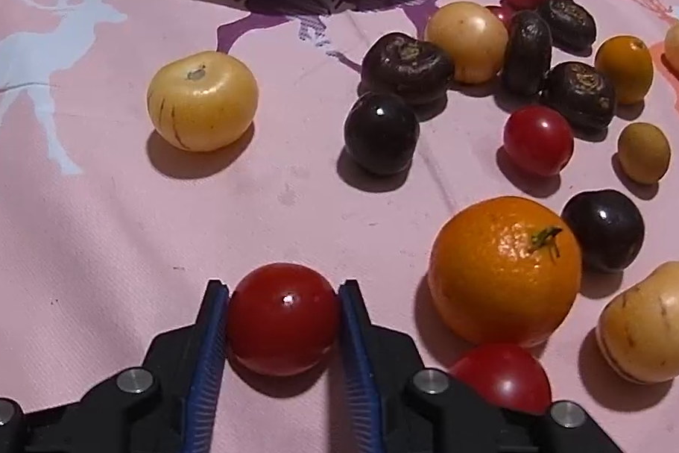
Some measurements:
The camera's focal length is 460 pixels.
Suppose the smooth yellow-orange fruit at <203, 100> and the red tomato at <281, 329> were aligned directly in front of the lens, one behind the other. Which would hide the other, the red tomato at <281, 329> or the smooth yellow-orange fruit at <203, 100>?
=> The red tomato.
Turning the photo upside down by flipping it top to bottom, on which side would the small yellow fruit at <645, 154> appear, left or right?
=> Right.
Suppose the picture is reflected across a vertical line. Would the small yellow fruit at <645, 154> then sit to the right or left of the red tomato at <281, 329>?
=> Left.
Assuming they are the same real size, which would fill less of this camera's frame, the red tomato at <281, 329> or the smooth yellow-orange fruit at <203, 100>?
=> The smooth yellow-orange fruit.
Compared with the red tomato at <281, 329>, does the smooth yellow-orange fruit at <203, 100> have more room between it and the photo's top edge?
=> No.
